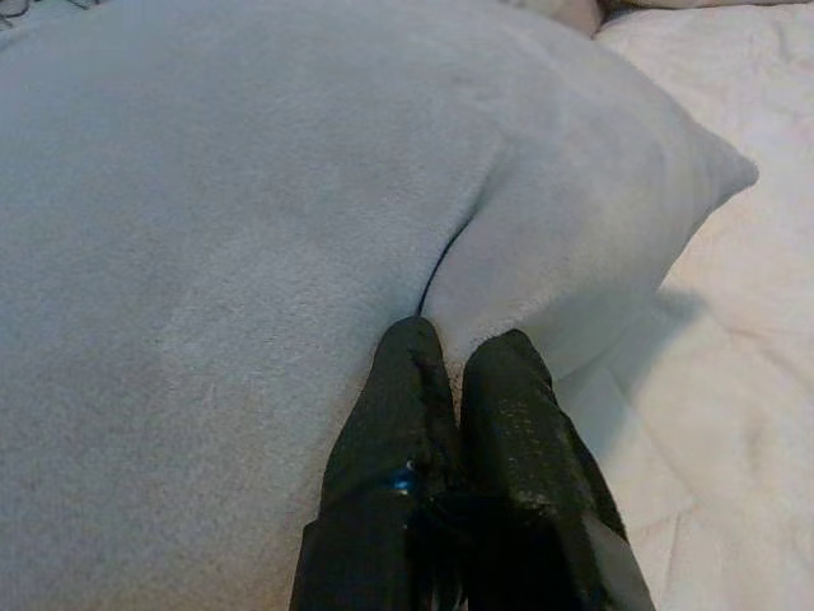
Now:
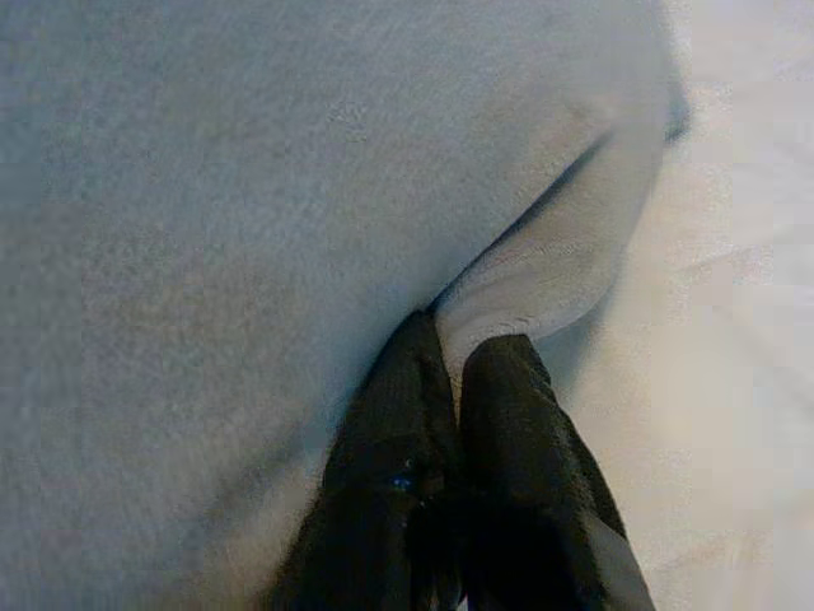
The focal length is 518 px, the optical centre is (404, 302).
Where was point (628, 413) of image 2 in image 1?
hidden
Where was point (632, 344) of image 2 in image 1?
hidden
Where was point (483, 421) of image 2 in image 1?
on the gripper
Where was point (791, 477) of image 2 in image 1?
[649, 506]
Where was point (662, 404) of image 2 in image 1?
hidden
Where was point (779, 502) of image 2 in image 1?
[639, 520]
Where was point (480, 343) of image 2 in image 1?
on the gripper
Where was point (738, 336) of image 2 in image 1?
[633, 419]
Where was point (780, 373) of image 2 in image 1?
[655, 444]
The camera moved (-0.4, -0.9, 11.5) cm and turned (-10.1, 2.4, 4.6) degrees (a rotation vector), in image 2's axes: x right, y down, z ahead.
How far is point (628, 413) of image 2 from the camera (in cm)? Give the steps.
Match in image 1: hidden, so can't triangulate
Estimated depth ≈ 18.1 cm
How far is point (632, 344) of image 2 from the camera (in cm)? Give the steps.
Match in image 1: hidden, so can't triangulate
Estimated depth ≈ 19.8 cm
